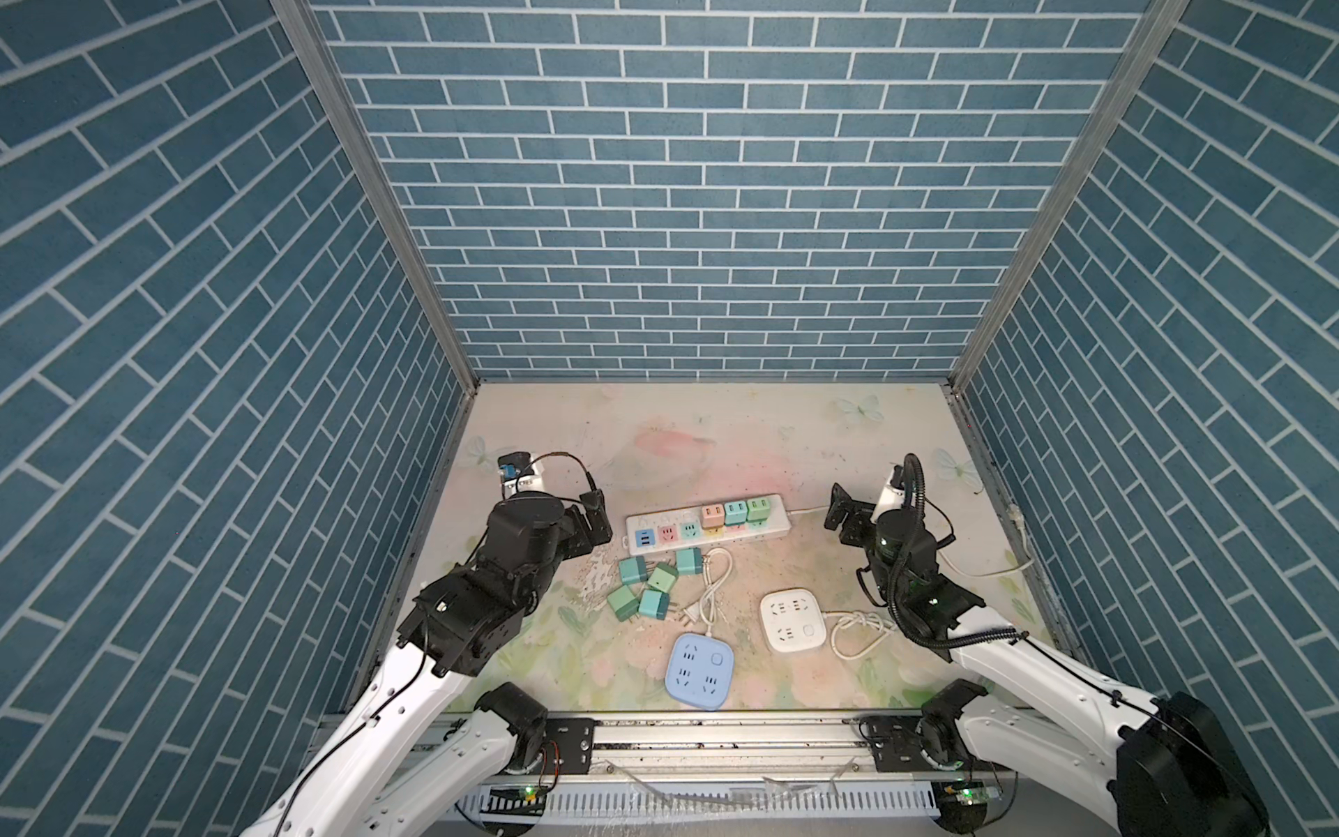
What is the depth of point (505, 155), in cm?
87.2
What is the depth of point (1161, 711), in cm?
44.1
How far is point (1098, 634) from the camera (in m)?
0.86
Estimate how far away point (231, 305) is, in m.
0.62
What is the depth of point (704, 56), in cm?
76.0
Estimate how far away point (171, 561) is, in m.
0.55
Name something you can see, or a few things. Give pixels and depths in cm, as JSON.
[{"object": "blue square power socket", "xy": [701, 667], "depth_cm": 80.1}]
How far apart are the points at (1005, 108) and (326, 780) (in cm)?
118.9
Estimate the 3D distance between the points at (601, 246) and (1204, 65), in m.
0.93
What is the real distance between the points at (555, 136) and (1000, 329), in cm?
97.8
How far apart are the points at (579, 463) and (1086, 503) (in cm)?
85.2
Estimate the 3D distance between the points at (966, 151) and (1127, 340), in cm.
39.9
